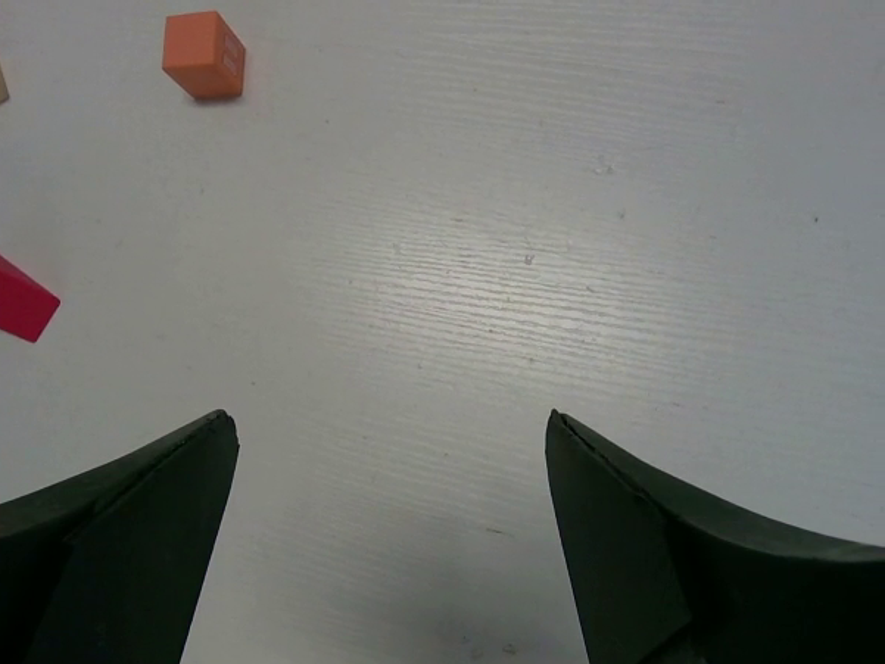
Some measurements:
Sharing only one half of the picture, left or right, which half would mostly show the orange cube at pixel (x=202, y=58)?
left
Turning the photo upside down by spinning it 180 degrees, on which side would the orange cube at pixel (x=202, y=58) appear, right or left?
right
